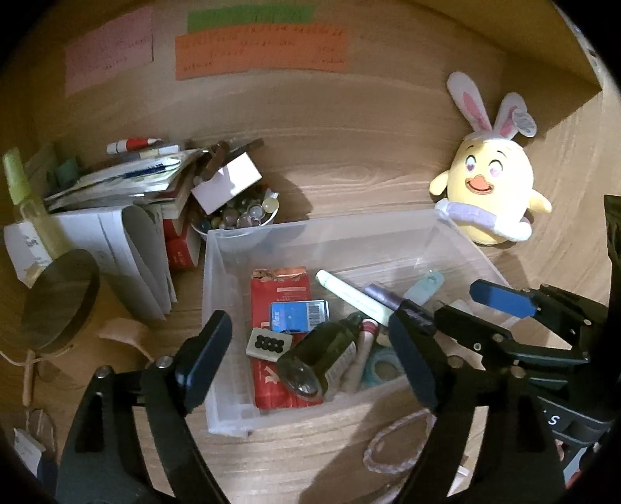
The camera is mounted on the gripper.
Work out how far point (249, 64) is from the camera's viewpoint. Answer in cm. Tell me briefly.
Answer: 20.9 centimeters from the camera.
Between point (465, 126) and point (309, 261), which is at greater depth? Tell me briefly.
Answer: Looks like point (465, 126).
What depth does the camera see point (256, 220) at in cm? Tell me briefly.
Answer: Its depth is about 25.1 centimeters.
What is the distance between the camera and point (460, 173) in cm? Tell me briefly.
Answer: It's 30.3 centimeters away.
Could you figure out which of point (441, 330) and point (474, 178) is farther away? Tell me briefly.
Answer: My answer is point (474, 178).
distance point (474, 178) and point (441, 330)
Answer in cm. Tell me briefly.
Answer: They're about 26.7 centimeters apart.
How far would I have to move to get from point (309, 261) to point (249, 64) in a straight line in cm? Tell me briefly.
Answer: About 24.3 centimeters, straight-line.
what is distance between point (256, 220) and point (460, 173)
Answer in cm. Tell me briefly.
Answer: roughly 30.9 centimeters
